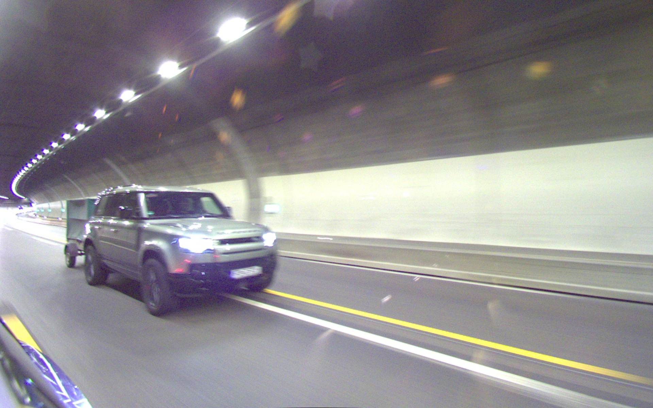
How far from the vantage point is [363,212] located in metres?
14.7

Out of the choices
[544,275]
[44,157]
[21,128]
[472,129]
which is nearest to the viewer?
[544,275]

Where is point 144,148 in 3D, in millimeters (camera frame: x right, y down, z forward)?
(-12849, -3836, 24675)

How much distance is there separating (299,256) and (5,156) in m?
46.7

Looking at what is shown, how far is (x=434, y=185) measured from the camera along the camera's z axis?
1257cm

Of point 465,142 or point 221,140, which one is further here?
point 221,140

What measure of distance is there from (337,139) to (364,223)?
12.1 feet

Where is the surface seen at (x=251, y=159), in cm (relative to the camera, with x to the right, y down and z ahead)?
(-383, -233, 1869)

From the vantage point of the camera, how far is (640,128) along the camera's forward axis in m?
8.69

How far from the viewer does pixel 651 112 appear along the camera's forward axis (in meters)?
8.45

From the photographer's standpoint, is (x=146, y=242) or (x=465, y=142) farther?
(x=465, y=142)

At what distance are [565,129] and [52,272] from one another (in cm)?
1431

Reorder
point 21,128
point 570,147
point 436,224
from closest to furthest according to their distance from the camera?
point 570,147, point 436,224, point 21,128

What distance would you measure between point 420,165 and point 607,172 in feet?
17.7

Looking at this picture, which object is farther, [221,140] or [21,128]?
[21,128]

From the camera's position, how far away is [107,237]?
6.01 meters

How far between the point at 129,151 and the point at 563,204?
27567 millimetres

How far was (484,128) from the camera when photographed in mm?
10898

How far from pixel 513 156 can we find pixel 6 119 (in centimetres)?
3131

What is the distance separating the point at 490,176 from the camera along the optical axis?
11277mm

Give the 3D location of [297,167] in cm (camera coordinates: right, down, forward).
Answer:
(-121, -172, 1685)

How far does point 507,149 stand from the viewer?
10751 mm

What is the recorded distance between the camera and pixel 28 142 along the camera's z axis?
3180cm
